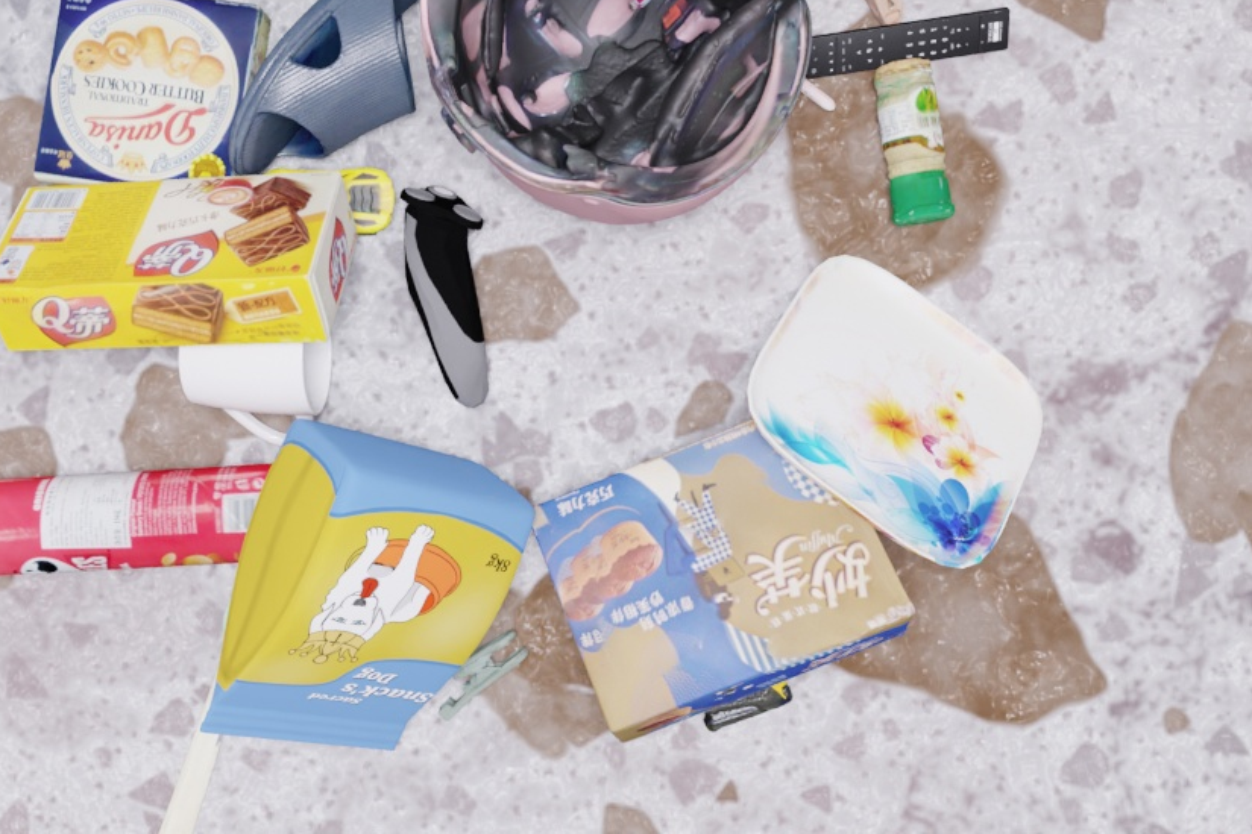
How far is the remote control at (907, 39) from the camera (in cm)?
96.7
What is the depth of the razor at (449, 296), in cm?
96.6
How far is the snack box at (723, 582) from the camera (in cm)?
91.1
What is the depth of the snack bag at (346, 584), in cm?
90.6
